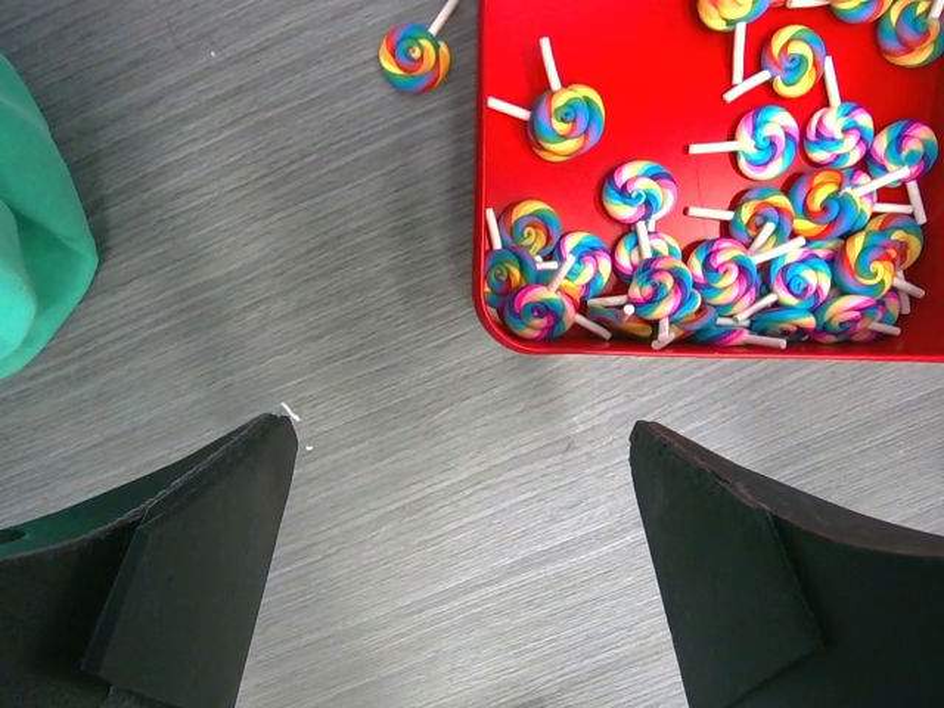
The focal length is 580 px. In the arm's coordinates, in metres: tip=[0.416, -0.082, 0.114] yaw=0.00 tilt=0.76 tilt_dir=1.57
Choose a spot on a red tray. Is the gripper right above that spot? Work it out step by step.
Red tray: at (657, 65)
Where the gripper would land: (462, 372)
Error right in the picture ~ 0.076 m
Error up in the picture ~ 0.123 m
Picture right, in the arm's axes = (cos(yaw), sin(yaw)) = (cos(0.00), sin(0.00)) = (1.000, 0.000)
Picture up, in the arm's axes = (-sin(yaw), cos(yaw)) = (0.000, 1.000)
Move = error right * picture right + error up * picture up = 0.076 * (1.000, 0.000) + 0.123 * (0.000, 1.000) = (0.076, 0.123) m
Target = tip + move = (0.416, -0.082) + (0.076, 0.123) = (0.492, 0.041) m
Length of the move = sqrt(0.076**2 + 0.123**2) = 0.145 m
Lined up (within 0.02 m)? 0.145 >= 0.02, so no
